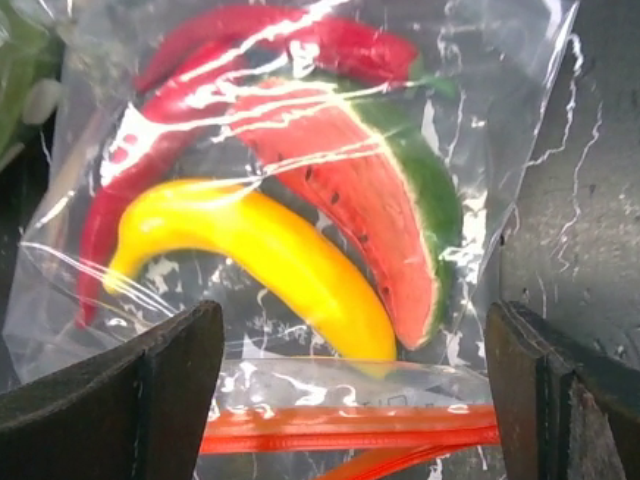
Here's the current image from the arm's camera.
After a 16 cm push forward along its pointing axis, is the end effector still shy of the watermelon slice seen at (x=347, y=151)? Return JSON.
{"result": false}
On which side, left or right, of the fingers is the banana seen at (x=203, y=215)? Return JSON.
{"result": "left"}
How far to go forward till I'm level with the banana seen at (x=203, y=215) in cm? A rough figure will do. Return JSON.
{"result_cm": 10}
